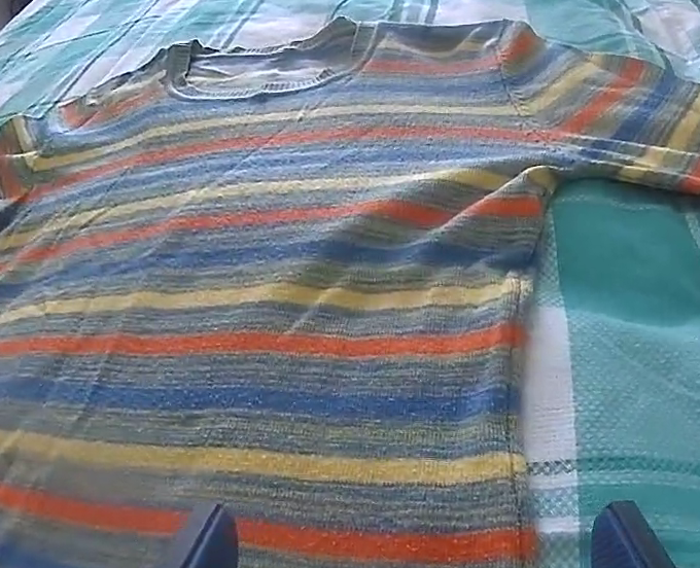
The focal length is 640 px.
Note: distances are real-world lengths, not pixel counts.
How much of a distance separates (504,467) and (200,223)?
191 mm

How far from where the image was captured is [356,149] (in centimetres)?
32.4

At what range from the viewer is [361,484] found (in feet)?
0.630

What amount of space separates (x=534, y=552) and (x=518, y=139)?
0.697 feet

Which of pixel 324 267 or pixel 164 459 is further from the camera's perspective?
pixel 324 267

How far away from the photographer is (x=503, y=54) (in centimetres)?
37.5

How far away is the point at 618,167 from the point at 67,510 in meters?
0.276

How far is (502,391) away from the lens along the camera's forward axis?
0.669ft

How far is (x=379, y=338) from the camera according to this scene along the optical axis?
23.4cm

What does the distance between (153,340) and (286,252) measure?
68 millimetres

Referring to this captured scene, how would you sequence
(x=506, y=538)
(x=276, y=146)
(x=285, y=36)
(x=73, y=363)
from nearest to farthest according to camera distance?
(x=506, y=538) → (x=73, y=363) → (x=276, y=146) → (x=285, y=36)

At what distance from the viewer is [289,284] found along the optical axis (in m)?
0.260

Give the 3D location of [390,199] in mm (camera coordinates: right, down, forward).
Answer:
(18, -39, 286)

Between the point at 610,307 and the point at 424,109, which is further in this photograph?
the point at 424,109

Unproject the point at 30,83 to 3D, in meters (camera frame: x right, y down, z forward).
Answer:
(-0.325, -0.207, 0.562)

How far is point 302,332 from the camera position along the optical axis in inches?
9.50

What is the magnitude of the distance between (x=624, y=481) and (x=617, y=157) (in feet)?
0.564

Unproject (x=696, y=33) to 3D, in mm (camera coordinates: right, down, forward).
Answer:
(249, -193, 392)

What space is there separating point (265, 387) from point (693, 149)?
244 mm

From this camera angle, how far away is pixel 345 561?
0.570ft

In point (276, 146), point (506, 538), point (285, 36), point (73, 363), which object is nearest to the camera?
point (506, 538)

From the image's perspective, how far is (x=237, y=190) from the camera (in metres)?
0.317
